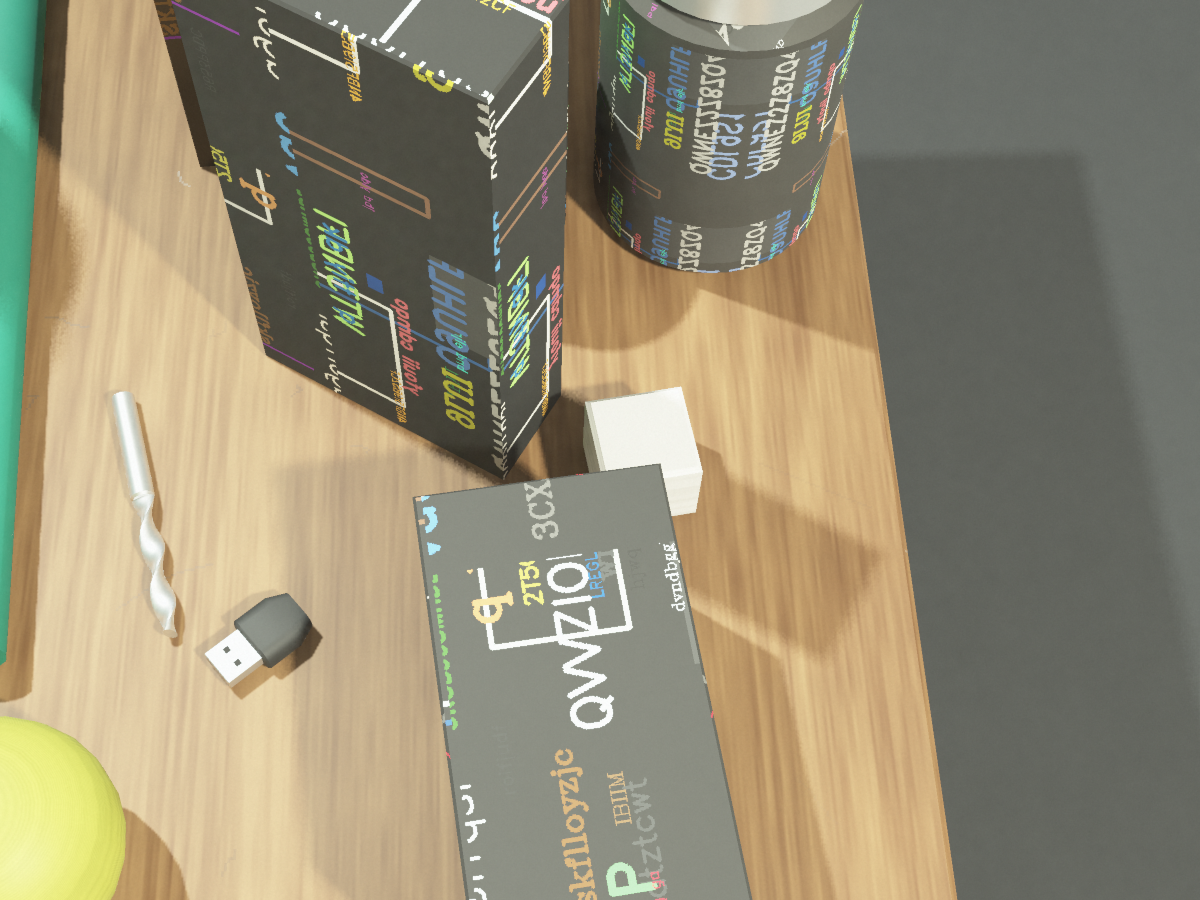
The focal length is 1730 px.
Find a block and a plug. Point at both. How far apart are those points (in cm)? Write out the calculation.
Block: pixel (646, 441), depth ≈ 51.3 cm
Plug: pixel (260, 638), depth ≈ 50.0 cm
Difference across the image ≈ 12.6 cm
Depth difference = 51.3 - 50.0 = 1.3 cm
Total distance = √(difference across the image² + depth difference²) = √(12.6² + 1.3²) = 12.7 cm
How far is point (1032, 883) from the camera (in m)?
1.128
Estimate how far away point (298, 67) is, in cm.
40.8
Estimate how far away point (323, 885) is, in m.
0.477
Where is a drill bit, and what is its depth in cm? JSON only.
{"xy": [144, 506], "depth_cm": 52.4}
